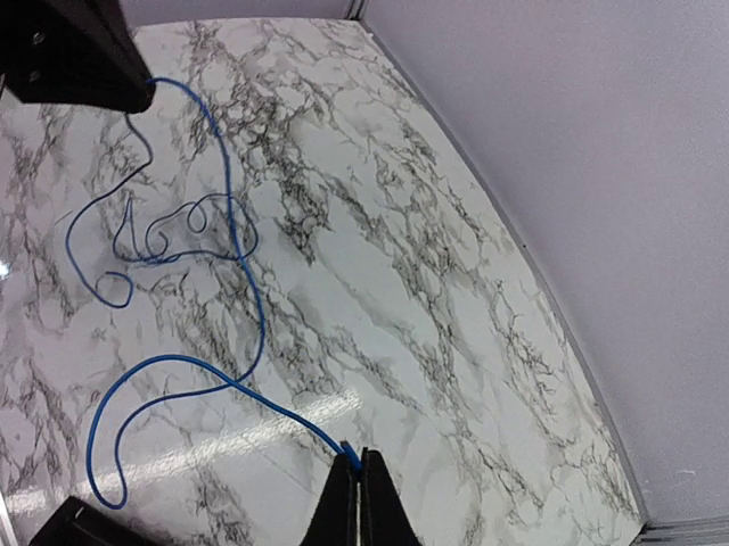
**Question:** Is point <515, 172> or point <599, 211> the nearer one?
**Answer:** Point <599, 211>

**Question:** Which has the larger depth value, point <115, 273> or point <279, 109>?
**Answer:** Point <279, 109>

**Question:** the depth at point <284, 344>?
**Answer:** 38.0 cm

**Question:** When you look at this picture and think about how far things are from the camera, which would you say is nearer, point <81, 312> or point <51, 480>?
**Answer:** Point <51, 480>

